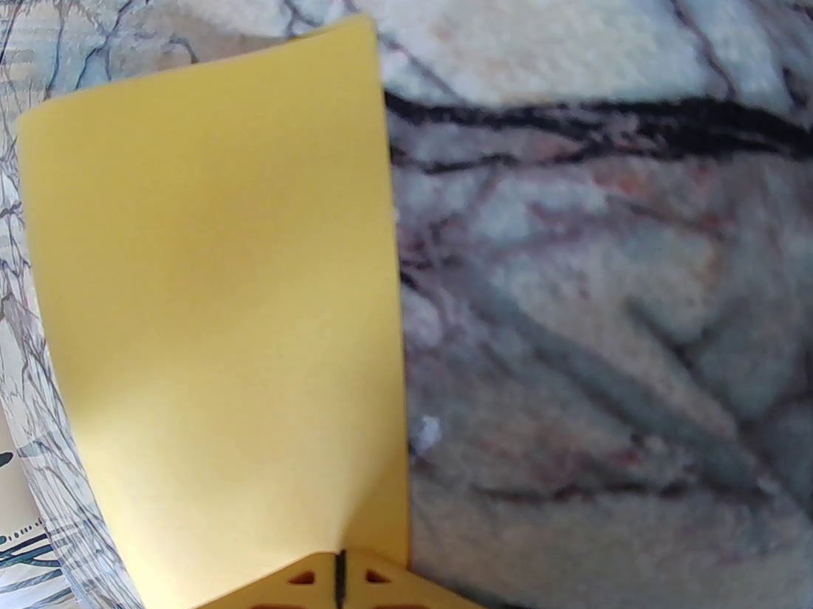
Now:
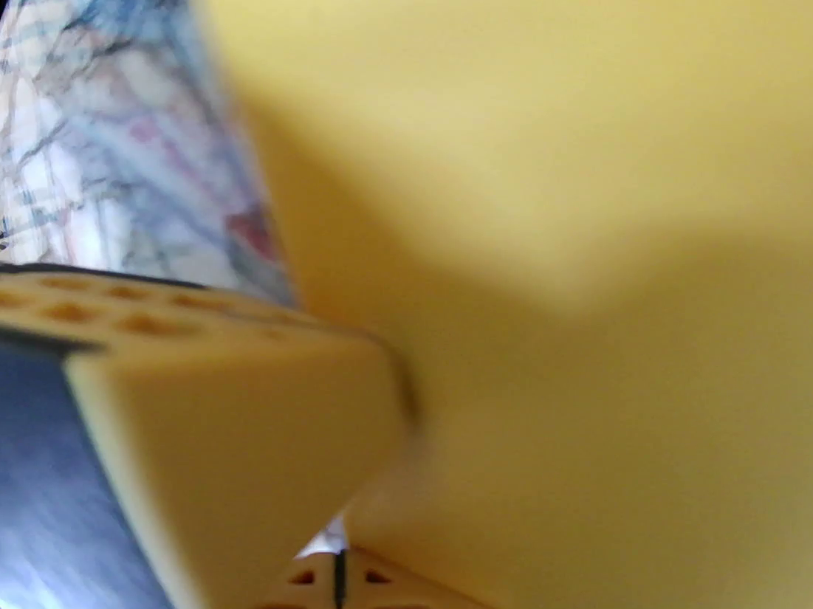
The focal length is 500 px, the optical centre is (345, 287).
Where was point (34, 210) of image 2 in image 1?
out of view
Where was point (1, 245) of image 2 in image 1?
out of view
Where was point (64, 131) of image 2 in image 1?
[20, 209]
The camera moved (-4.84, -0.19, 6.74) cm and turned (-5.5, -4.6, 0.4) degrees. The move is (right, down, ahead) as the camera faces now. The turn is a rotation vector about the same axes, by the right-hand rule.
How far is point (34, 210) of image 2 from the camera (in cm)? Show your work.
Match in image 1: out of view, so can't triangulate
Depth by eye ≈ 24.6 cm
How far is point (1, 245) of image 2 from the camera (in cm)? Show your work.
Match in image 1: out of view, so can't triangulate
Depth by eye ≈ 47.0 cm
